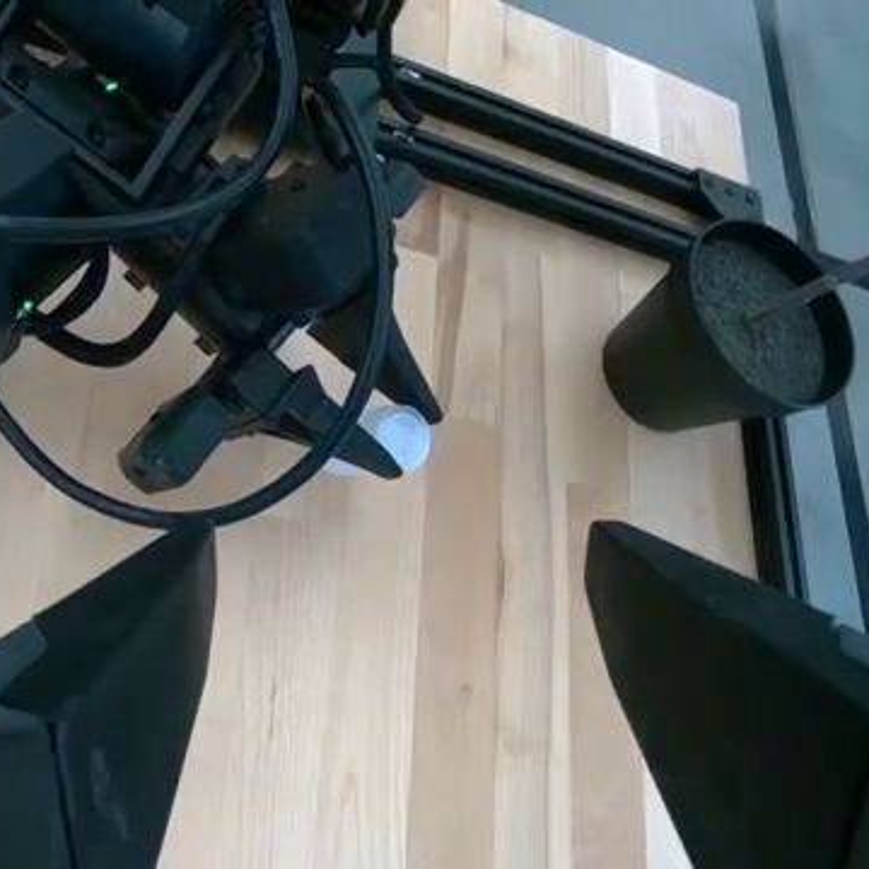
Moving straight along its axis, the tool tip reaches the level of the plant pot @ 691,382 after 34.0 cm.
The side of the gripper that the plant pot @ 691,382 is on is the right.
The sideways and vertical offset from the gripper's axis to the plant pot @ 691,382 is 20.4 cm right and 7.6 cm down.
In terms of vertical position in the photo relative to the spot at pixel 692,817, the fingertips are further up.
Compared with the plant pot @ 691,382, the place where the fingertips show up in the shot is lower.
